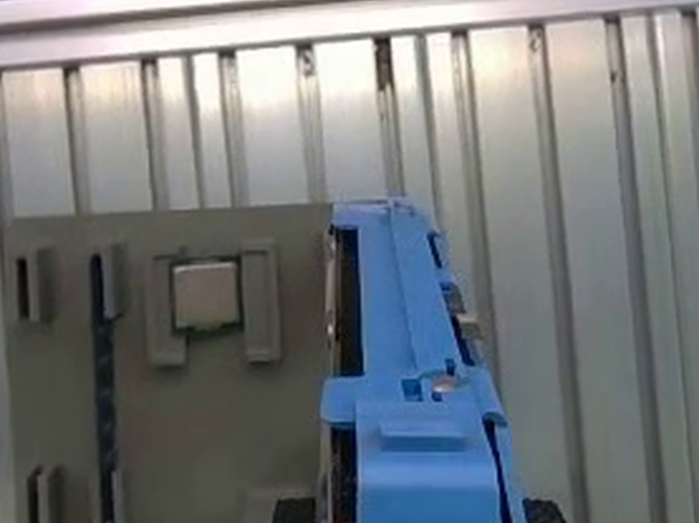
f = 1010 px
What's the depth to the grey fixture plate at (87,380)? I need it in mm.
509 mm

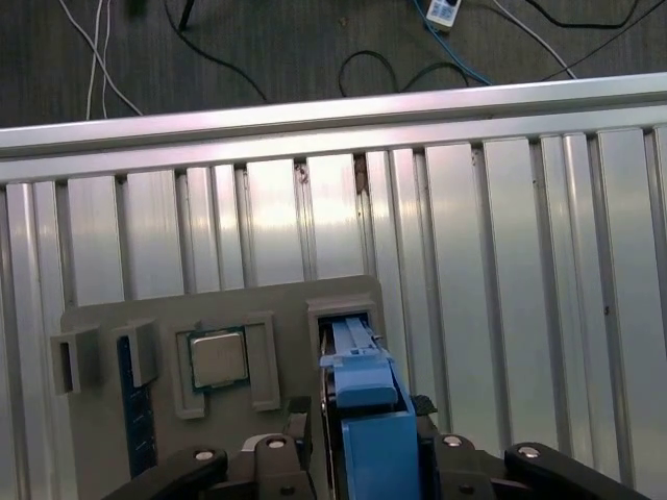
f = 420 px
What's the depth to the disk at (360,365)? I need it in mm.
128 mm

